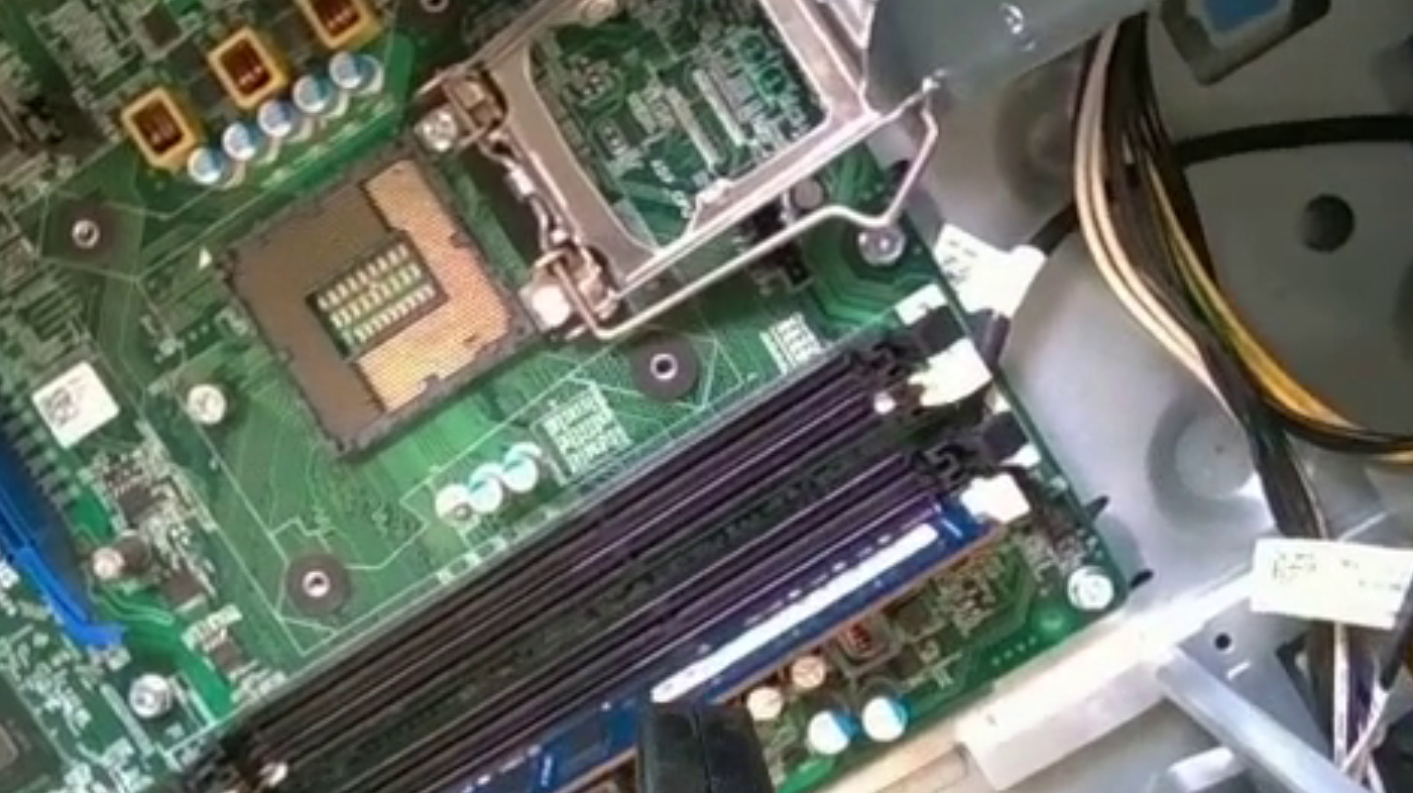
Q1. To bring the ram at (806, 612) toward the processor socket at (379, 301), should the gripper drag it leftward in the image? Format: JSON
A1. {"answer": "yes"}

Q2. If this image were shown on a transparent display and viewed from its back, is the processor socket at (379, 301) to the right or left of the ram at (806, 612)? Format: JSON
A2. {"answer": "right"}

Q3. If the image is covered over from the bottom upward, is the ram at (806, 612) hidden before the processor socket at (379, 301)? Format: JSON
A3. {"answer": "yes"}

